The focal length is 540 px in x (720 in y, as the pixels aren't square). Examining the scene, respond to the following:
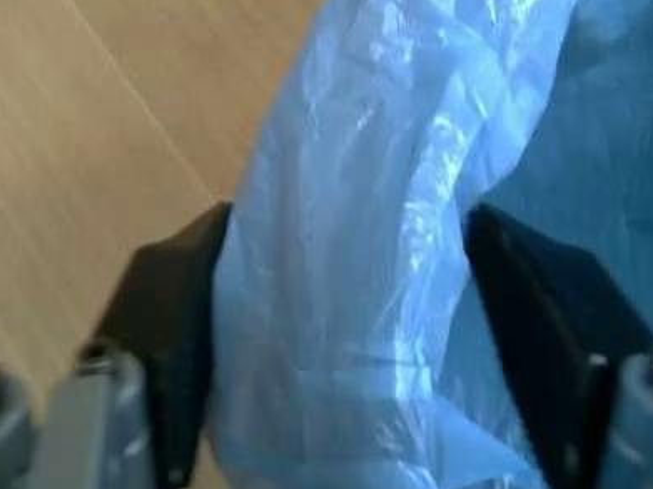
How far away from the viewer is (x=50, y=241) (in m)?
0.30

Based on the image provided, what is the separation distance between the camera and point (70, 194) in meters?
0.32

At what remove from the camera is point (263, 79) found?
0.35 m

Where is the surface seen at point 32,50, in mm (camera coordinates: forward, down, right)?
(341, -94, -191)

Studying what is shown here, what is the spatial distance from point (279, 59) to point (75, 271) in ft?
0.54

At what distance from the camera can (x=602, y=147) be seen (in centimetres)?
21.9

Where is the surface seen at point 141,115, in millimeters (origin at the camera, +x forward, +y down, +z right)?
(336, -61, -117)

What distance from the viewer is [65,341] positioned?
0.947ft

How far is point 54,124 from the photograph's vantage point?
12.92 inches

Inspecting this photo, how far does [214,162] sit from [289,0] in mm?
107

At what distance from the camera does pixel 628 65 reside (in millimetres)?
203

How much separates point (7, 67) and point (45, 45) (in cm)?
2.6

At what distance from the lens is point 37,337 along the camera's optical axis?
287 mm

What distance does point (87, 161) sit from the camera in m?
0.32

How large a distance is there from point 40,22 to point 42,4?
0.01m

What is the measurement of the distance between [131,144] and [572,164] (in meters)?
0.25

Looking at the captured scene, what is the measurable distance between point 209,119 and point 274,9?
3.09 inches

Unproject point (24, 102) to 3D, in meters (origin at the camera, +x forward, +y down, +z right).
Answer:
(0.331, -0.067, -0.190)
